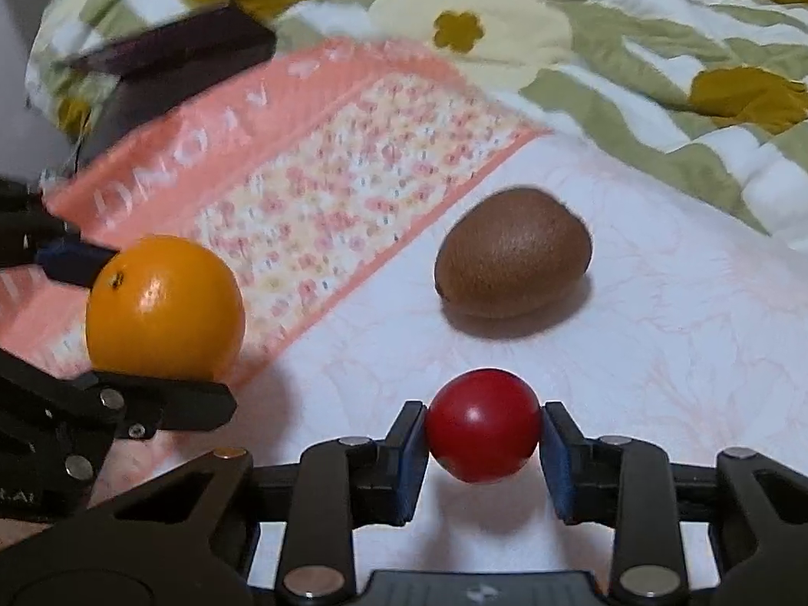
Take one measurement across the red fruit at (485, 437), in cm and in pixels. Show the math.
Real size ≈ 2.7 cm
Opposite edges: (473, 371), (494, 480)
Size in the image = sqrt((494 - 473)^2 + (480 - 371)^2) = 111 px
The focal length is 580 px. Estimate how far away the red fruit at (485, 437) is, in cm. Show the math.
Depth = focal length * real size / size in the image = 580 * 2.7 / 111 = 14.1 cm
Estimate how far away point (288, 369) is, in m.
0.23
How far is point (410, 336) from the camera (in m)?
0.23
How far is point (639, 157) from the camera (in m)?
0.55
